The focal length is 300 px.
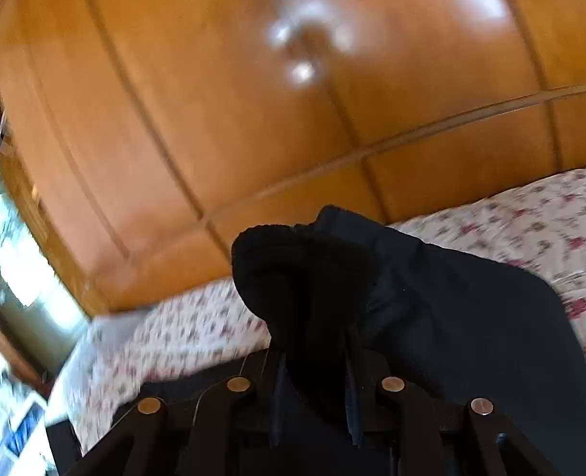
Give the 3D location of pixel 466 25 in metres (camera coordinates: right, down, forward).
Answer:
(0.277, -0.356, 0.327)

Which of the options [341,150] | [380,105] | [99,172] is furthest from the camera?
[99,172]

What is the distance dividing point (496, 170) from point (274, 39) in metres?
0.466

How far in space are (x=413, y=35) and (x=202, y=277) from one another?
2.472ft

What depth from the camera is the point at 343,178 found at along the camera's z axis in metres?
0.542

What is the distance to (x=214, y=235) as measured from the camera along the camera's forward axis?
0.701 m

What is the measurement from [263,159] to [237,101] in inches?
5.05

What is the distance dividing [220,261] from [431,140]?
0.561m

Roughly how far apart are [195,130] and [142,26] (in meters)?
0.290

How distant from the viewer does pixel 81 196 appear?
771 millimetres

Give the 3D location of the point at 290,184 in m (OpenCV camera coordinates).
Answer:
(-0.006, -0.107, 0.578)

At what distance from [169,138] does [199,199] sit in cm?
16.0

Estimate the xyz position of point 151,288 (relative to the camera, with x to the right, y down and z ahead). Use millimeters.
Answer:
(-474, 163, 893)

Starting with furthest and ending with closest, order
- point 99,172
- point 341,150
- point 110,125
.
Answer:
point 99,172
point 110,125
point 341,150

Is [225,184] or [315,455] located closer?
[315,455]

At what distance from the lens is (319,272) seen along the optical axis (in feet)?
0.315

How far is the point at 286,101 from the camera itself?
49.1cm

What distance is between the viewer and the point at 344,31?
1.304ft

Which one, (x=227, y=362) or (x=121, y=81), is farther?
(x=121, y=81)

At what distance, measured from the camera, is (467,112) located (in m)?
0.410

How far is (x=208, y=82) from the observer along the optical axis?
503 millimetres

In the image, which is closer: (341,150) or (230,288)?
(341,150)

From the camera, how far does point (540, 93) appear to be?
1.106 feet
